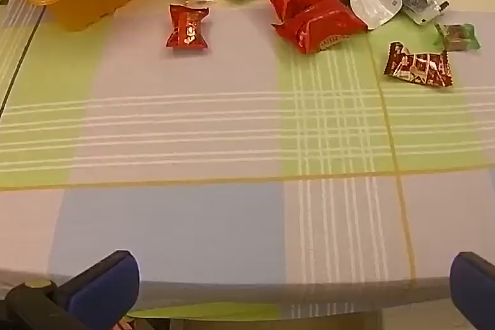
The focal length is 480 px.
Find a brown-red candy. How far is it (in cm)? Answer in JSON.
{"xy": [420, 65], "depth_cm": 36.3}
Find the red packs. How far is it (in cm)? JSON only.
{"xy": [314, 9], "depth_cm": 37.1}
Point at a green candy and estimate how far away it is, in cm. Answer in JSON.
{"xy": [460, 36], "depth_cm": 38.9}
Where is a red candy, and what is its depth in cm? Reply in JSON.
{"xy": [187, 27], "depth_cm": 36.8}
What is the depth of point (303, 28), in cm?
36.4
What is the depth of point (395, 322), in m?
0.693
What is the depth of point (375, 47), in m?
0.392
